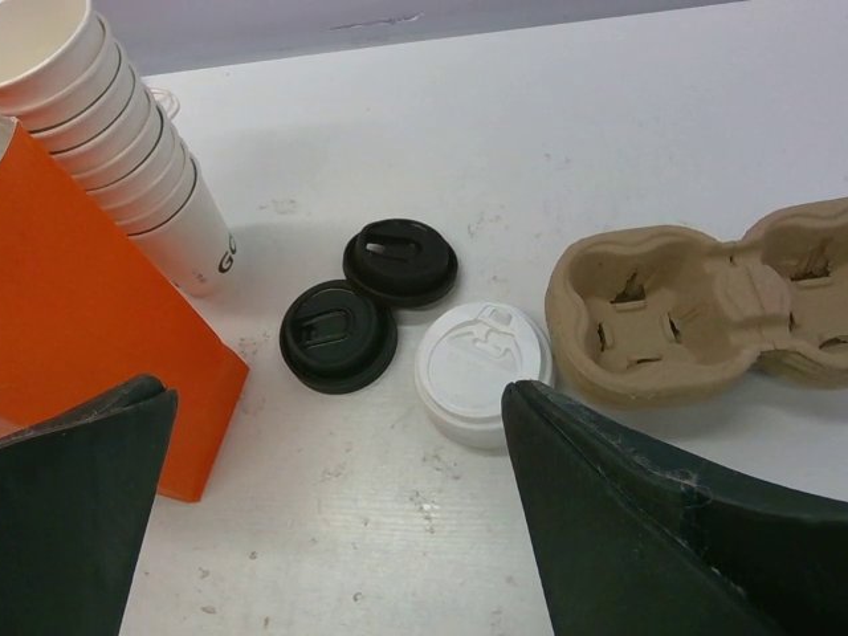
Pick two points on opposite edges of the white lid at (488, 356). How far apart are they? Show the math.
Real span: about 9.0 cm
Edge pixels: (439, 428), (519, 312)
Apparent span = sqrt((519 - 439)^2 + (428 - 312)^2) = 141 px
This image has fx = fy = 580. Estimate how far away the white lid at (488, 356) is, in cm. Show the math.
Depth = focal length * real span / apparent span = 580 * 9.0 / 141 = 37.0 cm
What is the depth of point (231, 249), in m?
0.492
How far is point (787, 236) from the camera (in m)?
0.339
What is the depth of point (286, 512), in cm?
40.2
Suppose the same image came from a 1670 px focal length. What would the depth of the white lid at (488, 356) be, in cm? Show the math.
Depth = focal length * real span / apparent span = 1670 * 9.0 / 141 = 106.6 cm
